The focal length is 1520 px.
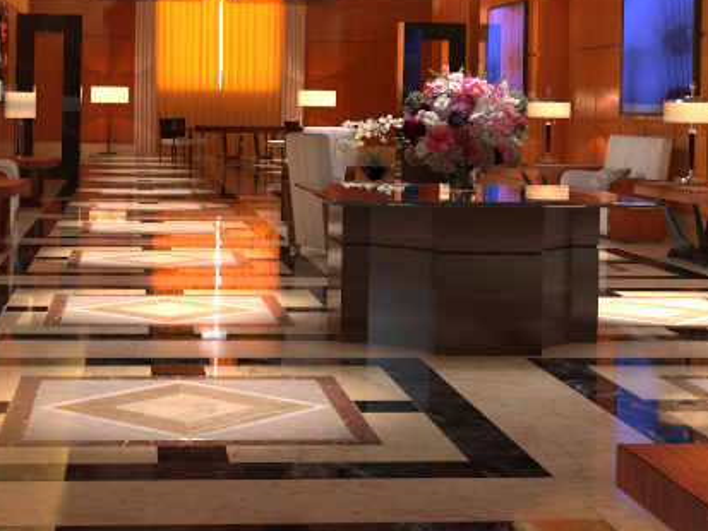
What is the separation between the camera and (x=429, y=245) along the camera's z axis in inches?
291

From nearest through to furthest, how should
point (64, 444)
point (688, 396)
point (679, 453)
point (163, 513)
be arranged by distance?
point (679, 453)
point (163, 513)
point (64, 444)
point (688, 396)

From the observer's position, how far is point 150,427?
5576mm

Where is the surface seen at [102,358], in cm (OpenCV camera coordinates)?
(-116, 43, 700)

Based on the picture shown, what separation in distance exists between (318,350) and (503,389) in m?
1.21

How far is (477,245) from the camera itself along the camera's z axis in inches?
287

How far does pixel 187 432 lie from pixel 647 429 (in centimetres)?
171

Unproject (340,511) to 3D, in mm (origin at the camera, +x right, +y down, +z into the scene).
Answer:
(-43, 711, 4514)

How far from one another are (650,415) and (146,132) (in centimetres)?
2896

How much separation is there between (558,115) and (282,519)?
12004 mm

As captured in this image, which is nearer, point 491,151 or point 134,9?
point 491,151

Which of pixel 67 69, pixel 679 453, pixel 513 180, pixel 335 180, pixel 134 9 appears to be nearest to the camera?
pixel 679 453

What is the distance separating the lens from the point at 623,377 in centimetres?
686

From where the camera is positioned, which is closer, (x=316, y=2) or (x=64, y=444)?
(x=64, y=444)

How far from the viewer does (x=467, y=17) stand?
84.1 ft

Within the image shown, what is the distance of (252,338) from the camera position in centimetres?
772

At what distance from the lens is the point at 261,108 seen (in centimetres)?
3453

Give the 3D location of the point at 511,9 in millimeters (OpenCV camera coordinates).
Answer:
(2066, -3355, 19783)

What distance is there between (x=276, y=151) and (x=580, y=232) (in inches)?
1072

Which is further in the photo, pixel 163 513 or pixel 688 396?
pixel 688 396

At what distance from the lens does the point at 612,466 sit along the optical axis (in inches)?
203

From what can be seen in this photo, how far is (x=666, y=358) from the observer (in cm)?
740

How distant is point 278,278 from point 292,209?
1921mm
